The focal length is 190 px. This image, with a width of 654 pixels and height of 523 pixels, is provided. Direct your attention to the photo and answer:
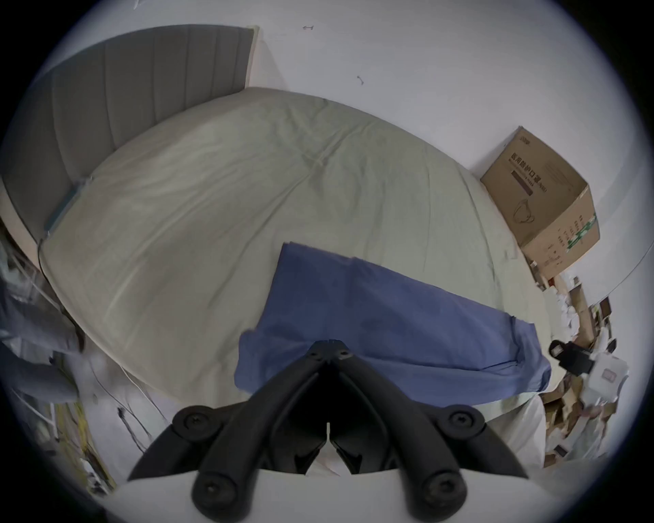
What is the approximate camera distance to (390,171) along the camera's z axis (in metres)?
0.432

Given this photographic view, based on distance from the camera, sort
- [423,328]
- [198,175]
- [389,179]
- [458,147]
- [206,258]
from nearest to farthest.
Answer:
[206,258], [423,328], [198,175], [389,179], [458,147]

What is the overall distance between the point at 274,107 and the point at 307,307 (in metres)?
0.681

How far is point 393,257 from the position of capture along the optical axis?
0.274m

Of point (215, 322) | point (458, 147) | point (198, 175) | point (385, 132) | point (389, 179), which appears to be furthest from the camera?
point (458, 147)

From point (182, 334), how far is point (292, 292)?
121mm

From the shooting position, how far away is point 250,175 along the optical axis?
0.921 ft

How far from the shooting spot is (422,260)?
29.2cm

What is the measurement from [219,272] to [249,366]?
101 millimetres

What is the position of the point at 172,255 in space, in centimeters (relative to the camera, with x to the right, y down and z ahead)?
(-17.8, -0.8, 17.6)

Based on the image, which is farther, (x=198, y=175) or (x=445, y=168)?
(x=445, y=168)

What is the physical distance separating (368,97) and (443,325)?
106.3 cm

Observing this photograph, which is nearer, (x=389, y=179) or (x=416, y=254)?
(x=416, y=254)

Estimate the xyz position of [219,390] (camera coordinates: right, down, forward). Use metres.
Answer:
(-0.094, 0.112, 0.128)

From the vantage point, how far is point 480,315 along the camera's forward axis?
26.9 centimetres

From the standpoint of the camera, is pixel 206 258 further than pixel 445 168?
No

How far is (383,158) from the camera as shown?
46.4cm

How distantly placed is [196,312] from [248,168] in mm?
249

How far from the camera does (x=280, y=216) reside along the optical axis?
25.1 cm

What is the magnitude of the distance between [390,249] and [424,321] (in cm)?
11.6

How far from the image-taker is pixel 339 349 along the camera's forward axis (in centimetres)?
9.4

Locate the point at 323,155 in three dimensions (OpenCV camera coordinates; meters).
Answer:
(-0.008, -0.230, 0.377)

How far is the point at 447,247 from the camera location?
0.339 metres
